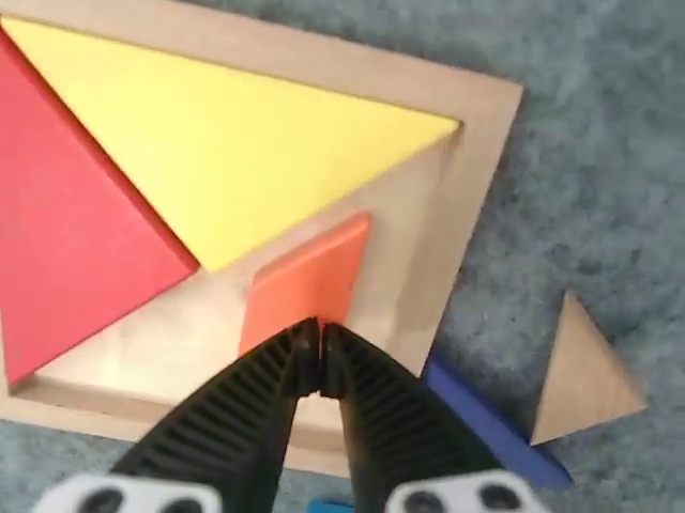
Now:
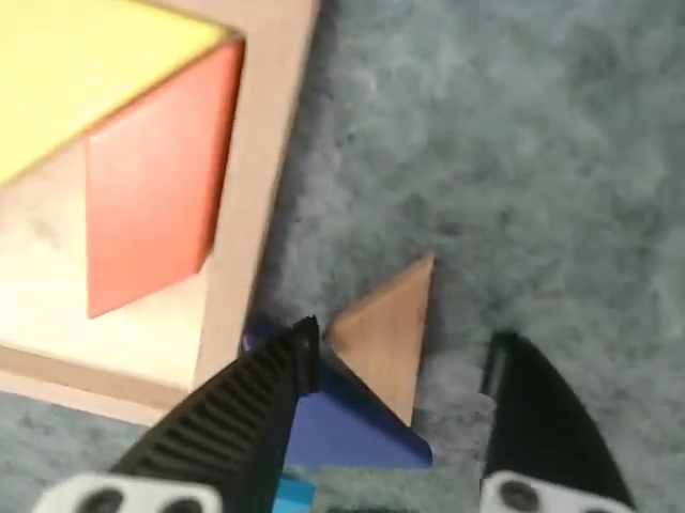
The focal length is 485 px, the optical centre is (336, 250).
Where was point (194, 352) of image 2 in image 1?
hidden
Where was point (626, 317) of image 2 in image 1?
out of view
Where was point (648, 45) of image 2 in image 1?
out of view
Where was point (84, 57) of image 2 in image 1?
[331, 151]
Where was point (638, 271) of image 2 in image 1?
out of view
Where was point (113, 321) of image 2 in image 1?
hidden
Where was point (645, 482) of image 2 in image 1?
out of view
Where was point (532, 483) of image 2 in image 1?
on the gripper
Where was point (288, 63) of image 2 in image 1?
[494, 145]
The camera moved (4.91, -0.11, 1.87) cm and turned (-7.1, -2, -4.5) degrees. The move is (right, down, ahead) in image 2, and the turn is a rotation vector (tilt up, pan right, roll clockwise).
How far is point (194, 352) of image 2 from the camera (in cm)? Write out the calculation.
Match in image 1: hidden, so can't triangulate
Estimated depth ≈ 13.2 cm
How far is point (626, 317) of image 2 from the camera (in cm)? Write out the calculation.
Match in image 1: out of view, so can't triangulate
Estimated depth ≈ 11.3 cm
